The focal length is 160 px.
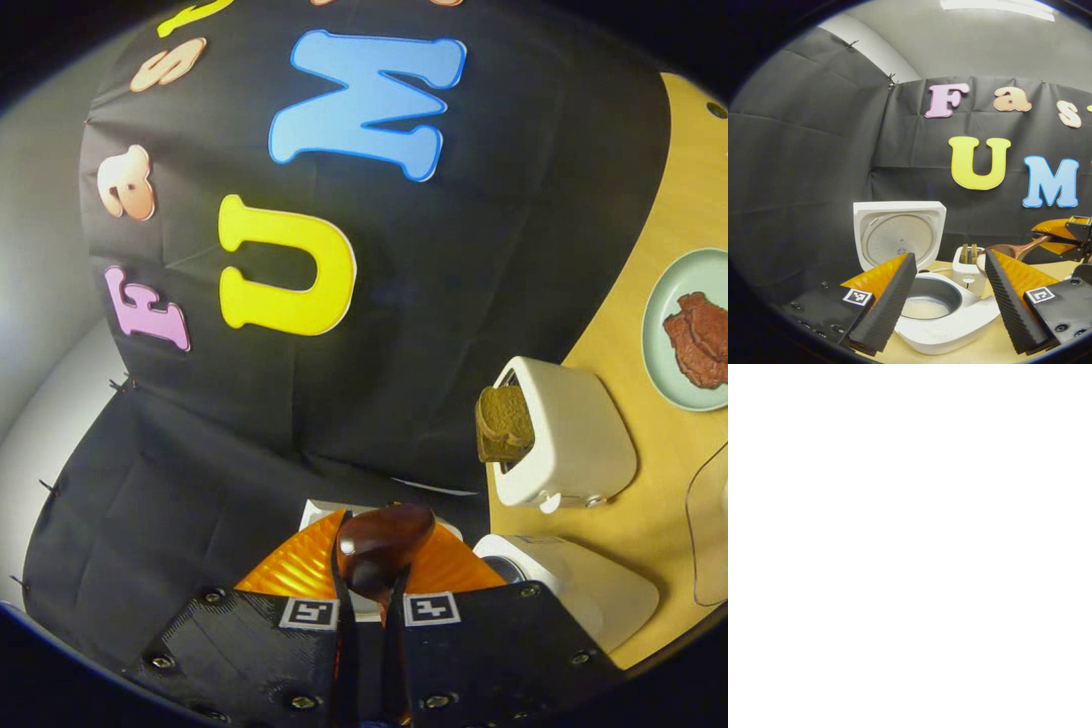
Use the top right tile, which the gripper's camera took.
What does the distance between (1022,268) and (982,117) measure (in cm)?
100.6

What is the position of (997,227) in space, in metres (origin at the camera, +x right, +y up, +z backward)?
(0.470, -0.290, -0.762)

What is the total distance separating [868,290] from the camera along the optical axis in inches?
3.30

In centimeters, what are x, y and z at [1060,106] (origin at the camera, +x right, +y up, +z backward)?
(93.1, 59.0, -59.4)

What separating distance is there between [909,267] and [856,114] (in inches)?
41.54

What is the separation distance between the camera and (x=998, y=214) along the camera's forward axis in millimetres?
765

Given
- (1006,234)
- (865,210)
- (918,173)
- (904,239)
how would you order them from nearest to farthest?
1. (865,210)
2. (904,239)
3. (1006,234)
4. (918,173)

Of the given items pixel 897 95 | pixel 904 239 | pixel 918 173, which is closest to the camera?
pixel 904 239

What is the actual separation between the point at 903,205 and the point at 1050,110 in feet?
3.567

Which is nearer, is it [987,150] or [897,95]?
[987,150]

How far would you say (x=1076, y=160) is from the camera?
0.550 meters

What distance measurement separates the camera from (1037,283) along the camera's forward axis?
0.060 metres

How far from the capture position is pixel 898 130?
3.499 feet

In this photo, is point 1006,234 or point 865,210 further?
point 1006,234

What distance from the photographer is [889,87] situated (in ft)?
3.788

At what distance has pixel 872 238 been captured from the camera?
379mm

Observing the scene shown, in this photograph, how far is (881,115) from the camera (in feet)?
3.732

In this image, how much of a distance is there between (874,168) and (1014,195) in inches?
35.79

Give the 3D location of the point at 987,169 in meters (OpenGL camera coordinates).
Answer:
(0.423, 0.077, -0.816)

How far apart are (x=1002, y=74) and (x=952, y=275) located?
2860mm

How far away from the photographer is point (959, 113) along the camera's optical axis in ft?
3.014

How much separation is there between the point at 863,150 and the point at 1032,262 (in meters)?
1.328
